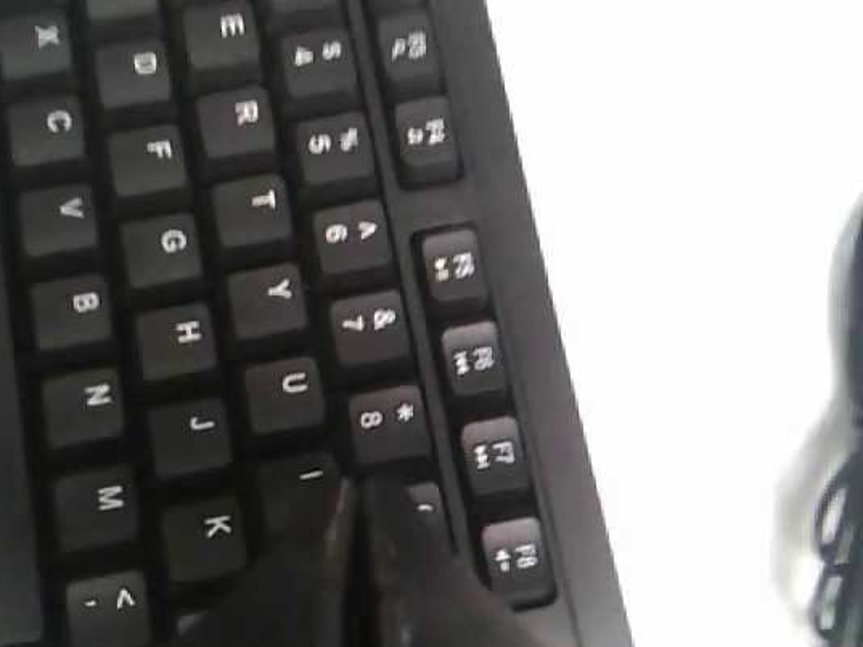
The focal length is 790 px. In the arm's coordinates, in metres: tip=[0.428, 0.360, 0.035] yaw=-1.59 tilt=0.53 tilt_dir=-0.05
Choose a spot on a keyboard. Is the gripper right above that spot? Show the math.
Keyboard: pixel (193, 260)
Going straight down, the gripper lands at: (348, 557)
Offset right in the image ≈ -0.032 m
Offset up in the image ≈ 0.056 m
Image right, in the arm's axes = (cos(yaw), sin(yaw)) = (cos(-1.59), sin(-1.59)) = (-0.019, -1.000)
Image up, in the arm's axes = (-sin(yaw), cos(yaw)) = (1.000, -0.019)
Move = offset right * image right + offset up * image up = -0.032 * (-0.019, -1.000) + 0.056 * (1.000, -0.019) = (0.057, 0.031) m
New position = tip + move = (0.428, 0.360) + (0.057, 0.031) = (0.485, 0.391) m
Length of the move = sqrt(0.057^2 + 0.031^2) = 0.065 m
Lined up (within 0.02 m)? 0.065 >= 0.02, so no
